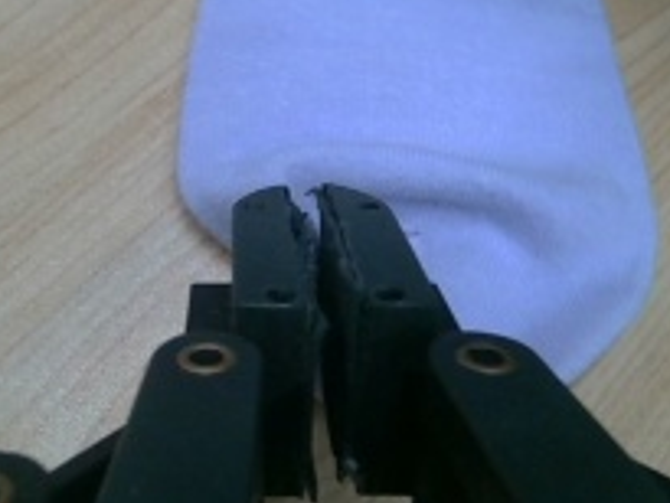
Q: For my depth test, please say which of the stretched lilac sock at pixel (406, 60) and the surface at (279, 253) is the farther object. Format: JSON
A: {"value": "stretched lilac sock at pixel (406, 60)"}
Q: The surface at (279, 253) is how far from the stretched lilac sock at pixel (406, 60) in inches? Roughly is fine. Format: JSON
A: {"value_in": 2}
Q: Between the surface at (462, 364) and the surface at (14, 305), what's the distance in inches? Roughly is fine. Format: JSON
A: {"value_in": 3}
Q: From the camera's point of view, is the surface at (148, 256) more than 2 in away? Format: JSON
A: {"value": true}
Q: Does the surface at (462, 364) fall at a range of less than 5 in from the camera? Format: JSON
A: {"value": true}
